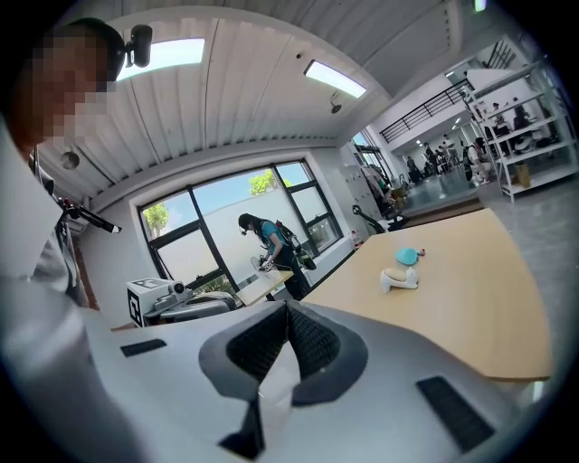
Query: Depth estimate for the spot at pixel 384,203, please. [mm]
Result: 3360 mm
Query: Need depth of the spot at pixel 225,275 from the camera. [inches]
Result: 78.9 in
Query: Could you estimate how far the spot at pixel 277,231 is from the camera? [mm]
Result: 1660 mm
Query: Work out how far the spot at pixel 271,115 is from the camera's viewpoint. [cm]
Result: 173.7 cm
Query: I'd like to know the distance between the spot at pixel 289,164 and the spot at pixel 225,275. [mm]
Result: 2678 mm
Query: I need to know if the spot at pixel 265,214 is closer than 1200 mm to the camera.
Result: no
